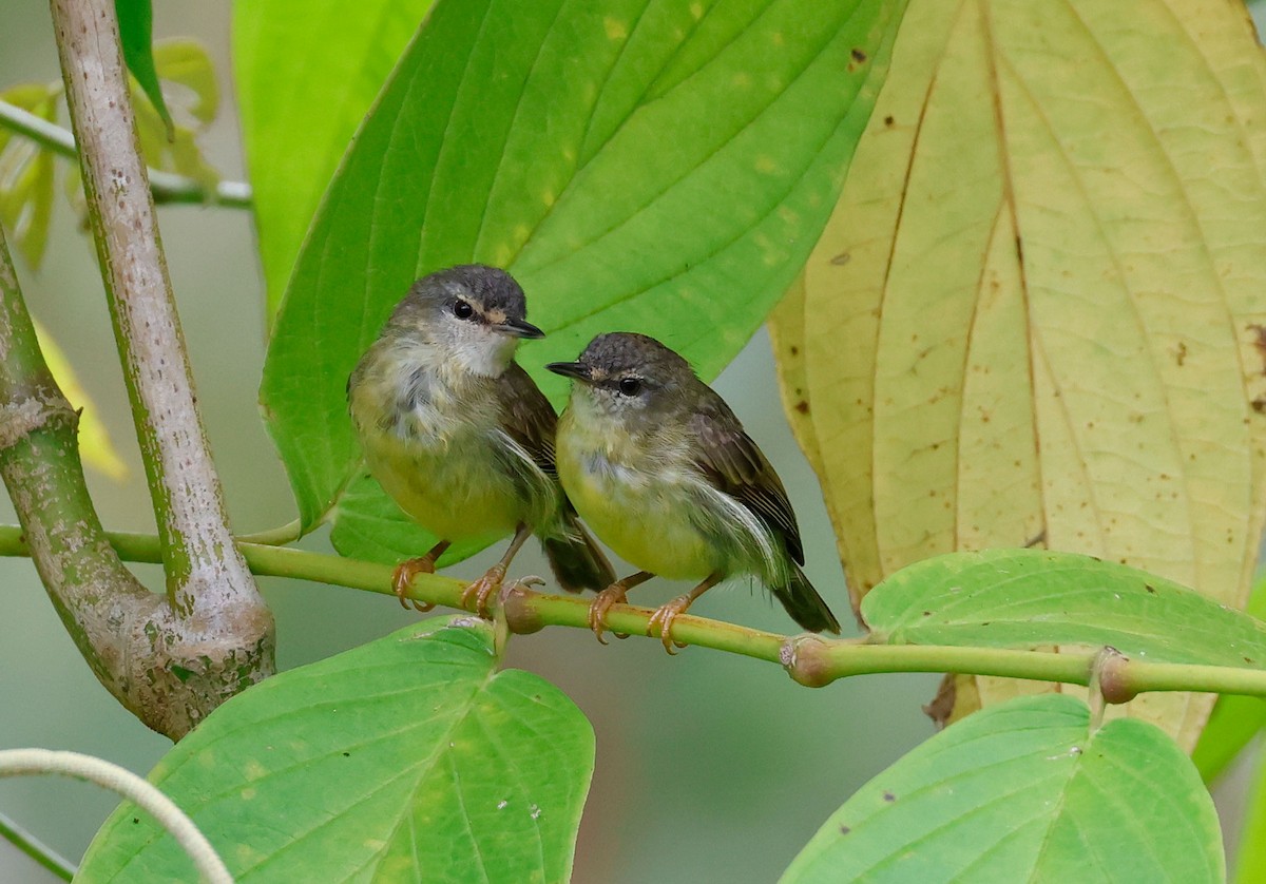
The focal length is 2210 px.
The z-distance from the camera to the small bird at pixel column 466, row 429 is 50.4 cm.
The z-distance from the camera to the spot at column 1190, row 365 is 39.1 cm.
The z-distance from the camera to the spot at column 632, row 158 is 38.0 cm.
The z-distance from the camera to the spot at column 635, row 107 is 37.7 cm.
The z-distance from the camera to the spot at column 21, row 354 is 35.5 cm.
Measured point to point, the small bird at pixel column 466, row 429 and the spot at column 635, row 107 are 14.3 cm apart.
